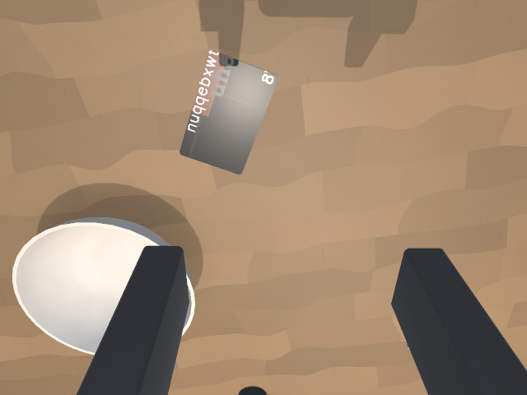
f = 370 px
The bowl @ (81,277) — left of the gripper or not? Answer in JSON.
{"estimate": true}

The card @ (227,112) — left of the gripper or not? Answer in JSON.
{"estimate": true}

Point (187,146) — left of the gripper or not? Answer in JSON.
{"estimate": true}

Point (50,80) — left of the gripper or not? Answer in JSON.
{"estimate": true}

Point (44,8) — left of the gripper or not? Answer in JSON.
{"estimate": true}

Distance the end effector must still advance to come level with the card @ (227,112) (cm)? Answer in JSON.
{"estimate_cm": 19.3}

